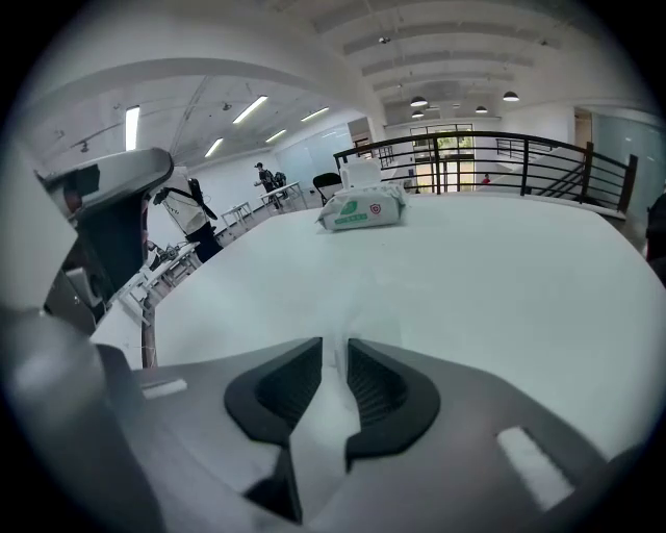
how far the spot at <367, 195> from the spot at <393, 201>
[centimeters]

Around 5.0cm.

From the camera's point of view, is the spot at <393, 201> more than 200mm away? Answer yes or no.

Yes

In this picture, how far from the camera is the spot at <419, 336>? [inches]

5.1in or so.

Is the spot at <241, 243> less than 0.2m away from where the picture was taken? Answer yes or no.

No

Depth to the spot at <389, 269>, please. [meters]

Close to 0.215m.

